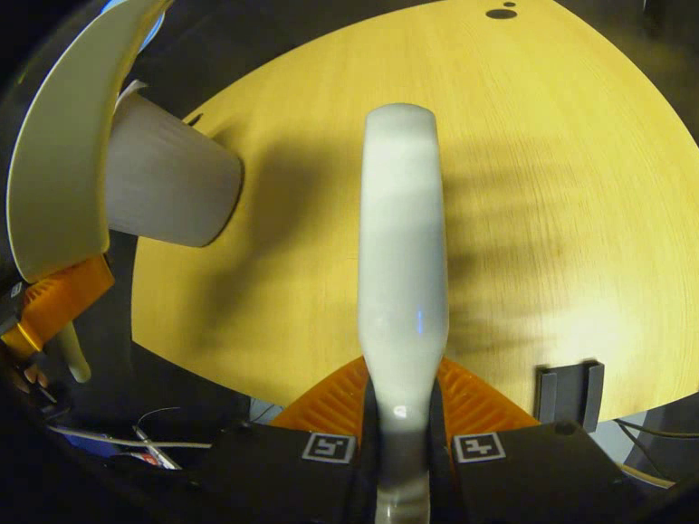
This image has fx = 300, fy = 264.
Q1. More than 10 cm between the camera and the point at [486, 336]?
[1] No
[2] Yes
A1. 2

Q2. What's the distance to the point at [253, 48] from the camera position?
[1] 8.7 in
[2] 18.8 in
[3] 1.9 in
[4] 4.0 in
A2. 2

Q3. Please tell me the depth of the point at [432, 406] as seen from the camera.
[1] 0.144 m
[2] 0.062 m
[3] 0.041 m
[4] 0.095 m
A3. 4

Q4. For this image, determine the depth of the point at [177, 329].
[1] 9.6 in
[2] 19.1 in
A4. 2

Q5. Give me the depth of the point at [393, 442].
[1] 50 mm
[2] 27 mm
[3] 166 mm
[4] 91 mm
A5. 4

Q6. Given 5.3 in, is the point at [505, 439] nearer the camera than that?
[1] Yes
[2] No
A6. 1

